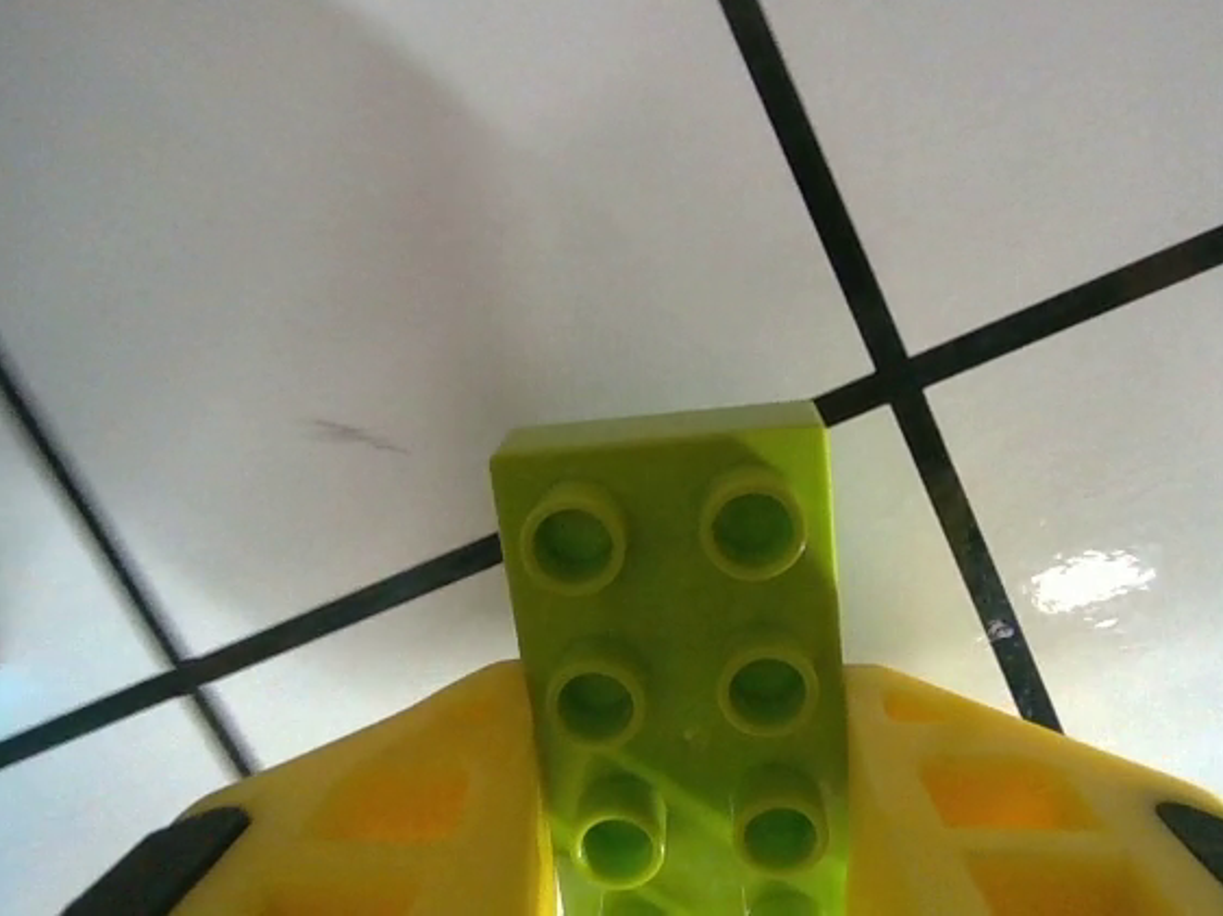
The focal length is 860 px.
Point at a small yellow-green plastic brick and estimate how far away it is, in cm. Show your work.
Location: (666, 540)
Edge pixels: (527, 681), (840, 657)
Apparent size = sqrt((840 - 527)^2 + (681 - 657)^2) = 314 px
Physical size ≈ 3.0 cm
Distance = focal length * physical size / apparent size = 860 * 3.0 / 314 = 8.2 cm
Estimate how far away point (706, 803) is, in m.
0.083
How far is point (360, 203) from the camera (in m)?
0.097
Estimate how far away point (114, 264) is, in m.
0.101
